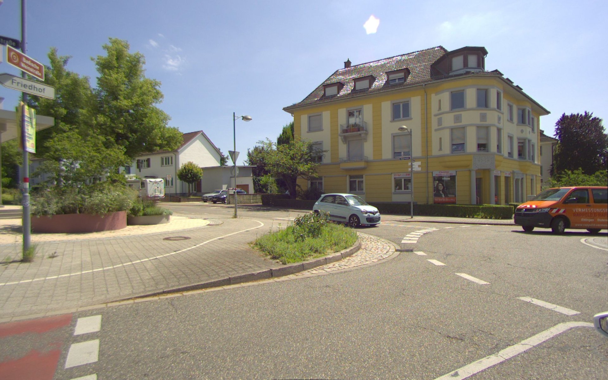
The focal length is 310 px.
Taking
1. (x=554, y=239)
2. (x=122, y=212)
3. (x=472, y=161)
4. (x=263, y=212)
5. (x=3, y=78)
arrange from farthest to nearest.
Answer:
(x=472, y=161) > (x=263, y=212) > (x=122, y=212) > (x=554, y=239) > (x=3, y=78)

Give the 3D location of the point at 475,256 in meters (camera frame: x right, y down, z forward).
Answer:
(4.11, 1.51, 7.59)

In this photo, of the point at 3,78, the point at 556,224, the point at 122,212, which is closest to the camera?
the point at 3,78

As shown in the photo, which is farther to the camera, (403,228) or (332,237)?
(403,228)

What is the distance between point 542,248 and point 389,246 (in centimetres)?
405

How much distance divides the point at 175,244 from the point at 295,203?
20329 mm

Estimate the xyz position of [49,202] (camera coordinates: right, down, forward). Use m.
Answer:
(-8.23, 0.32, 10.00)

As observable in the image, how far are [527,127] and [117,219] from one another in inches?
1518

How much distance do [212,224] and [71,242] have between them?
5.15 meters

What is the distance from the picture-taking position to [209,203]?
102 ft

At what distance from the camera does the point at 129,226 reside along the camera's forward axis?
1141 cm

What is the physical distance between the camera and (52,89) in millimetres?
6548

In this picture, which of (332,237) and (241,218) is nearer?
(332,237)

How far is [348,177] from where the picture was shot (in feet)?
106

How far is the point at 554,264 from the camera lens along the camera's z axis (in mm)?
6550

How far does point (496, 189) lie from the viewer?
1127 inches

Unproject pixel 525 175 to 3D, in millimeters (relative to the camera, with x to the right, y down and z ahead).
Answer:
(24596, -1833, 34920)

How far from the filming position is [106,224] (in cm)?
1071

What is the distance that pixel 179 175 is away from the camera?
38375mm

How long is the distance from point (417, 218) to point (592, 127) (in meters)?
41.8

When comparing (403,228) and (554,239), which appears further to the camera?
(403,228)

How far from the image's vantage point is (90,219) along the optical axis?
10257 mm

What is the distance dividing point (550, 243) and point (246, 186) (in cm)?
3643
